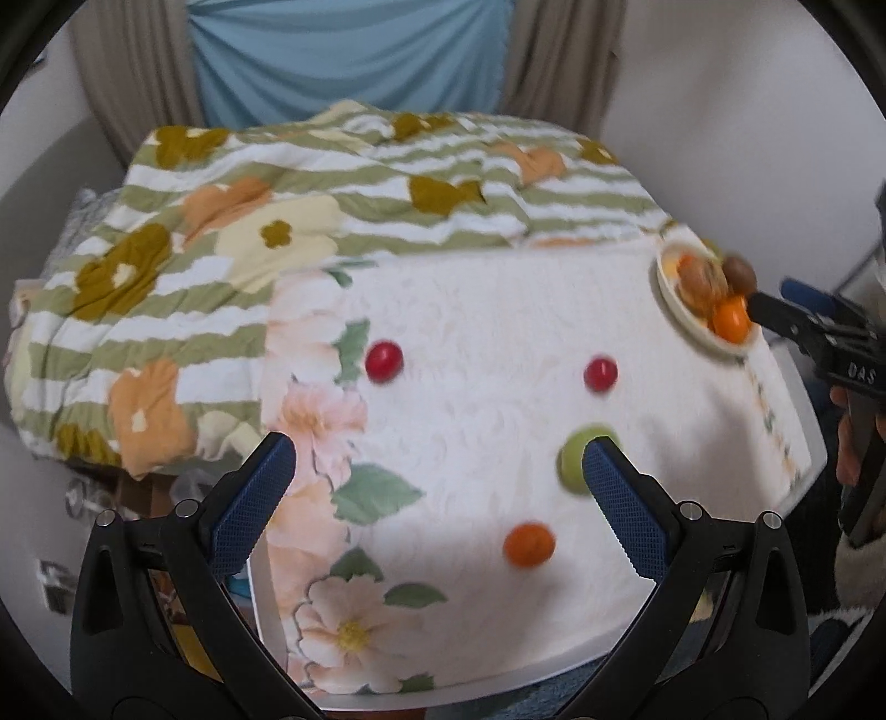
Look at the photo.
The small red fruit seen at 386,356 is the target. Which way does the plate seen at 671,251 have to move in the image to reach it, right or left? left
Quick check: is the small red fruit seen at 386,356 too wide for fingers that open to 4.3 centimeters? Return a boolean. False
